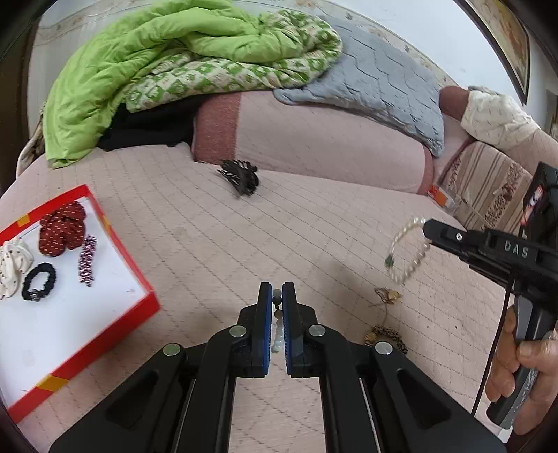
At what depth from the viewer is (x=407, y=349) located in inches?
7.59

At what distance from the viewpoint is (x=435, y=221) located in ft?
0.515

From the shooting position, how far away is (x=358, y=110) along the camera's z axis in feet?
1.615

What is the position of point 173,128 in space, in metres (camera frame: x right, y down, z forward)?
(-0.255, -0.259, 0.437)

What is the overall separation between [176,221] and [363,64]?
0.614 metres

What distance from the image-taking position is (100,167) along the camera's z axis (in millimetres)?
308

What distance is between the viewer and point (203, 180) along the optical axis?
14.82 inches

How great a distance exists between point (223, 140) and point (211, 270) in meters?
0.333

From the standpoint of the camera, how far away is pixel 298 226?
1.066 feet

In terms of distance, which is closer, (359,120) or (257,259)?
(257,259)

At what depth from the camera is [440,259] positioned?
1.159ft

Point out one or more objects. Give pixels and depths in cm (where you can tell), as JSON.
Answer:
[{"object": "pink bolster", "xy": [314, 139], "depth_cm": 48.1}, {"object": "red-rimmed white tray", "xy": [115, 244], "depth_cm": 19.6}, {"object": "grey pillow", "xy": [377, 80], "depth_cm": 45.3}, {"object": "pale green bead bracelet", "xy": [277, 329]}]

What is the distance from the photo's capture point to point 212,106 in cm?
41.4

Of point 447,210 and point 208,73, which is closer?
point 208,73

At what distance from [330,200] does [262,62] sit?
1.215ft

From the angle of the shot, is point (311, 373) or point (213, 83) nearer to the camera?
point (311, 373)

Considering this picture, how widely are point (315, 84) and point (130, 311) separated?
55.8 centimetres

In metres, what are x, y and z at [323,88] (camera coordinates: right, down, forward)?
(0.111, -0.347, 0.420)
